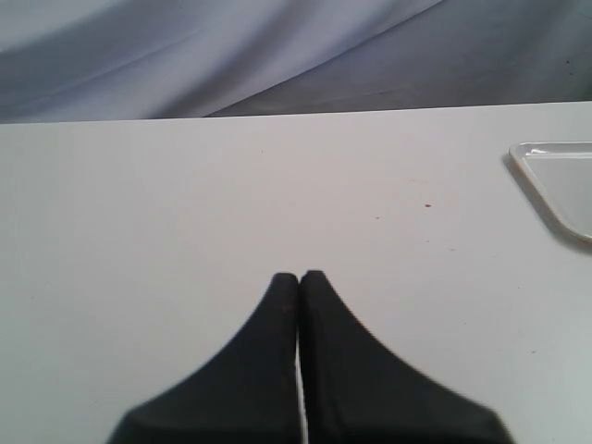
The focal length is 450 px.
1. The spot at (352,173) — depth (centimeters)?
That's 51.2 centimeters.
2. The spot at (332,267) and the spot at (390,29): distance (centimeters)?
Close to 77.2 centimeters.
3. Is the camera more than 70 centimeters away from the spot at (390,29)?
Yes.
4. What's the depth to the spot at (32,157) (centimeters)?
I'd estimate 57.8 centimeters.
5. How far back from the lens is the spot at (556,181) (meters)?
About 0.484 meters from the camera.
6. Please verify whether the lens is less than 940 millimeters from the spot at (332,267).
Yes.
